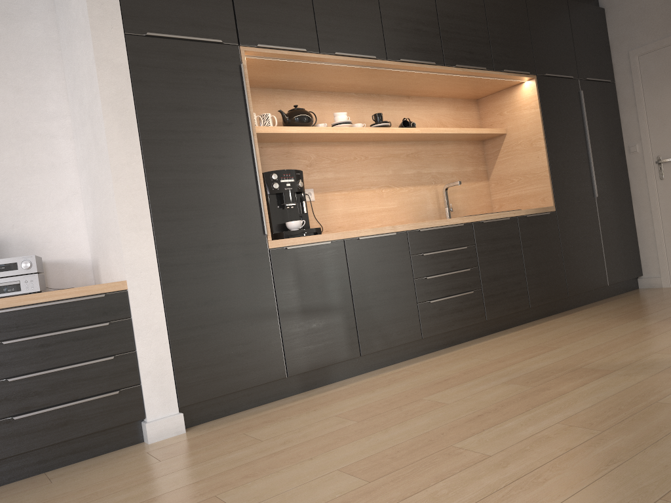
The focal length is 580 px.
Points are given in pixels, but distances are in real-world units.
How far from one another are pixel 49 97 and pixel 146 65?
0.68m

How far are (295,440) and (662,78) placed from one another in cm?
456

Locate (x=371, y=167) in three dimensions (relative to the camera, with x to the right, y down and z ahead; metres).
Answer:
(0.27, -0.63, 4.32)

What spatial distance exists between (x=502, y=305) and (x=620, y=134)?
233 cm

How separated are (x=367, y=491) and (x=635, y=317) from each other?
2.95 meters

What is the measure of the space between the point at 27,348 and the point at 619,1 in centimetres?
542

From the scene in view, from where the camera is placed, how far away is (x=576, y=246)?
4.74 m

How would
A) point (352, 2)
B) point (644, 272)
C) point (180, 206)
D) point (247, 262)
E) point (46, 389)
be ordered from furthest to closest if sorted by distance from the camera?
point (644, 272), point (352, 2), point (247, 262), point (180, 206), point (46, 389)

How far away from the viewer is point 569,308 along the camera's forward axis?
4702 millimetres

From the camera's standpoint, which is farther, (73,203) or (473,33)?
(473,33)

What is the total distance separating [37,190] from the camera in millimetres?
3008

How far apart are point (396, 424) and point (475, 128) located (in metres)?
3.33

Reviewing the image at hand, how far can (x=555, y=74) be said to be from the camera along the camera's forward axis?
477cm

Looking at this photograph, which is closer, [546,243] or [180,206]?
[180,206]

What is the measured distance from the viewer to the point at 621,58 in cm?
525

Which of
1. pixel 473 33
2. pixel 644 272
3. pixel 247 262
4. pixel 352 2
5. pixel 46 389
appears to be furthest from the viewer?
pixel 644 272

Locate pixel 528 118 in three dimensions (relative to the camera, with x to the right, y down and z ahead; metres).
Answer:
(1.56, -1.07, 4.70)

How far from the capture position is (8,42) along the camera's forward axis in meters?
2.98

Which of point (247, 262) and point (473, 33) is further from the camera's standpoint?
point (473, 33)

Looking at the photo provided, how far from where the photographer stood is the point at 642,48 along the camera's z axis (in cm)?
509

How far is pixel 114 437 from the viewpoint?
260 cm

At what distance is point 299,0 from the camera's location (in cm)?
333

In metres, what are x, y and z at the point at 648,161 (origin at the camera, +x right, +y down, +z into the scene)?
(2.78, -0.80, 5.16)
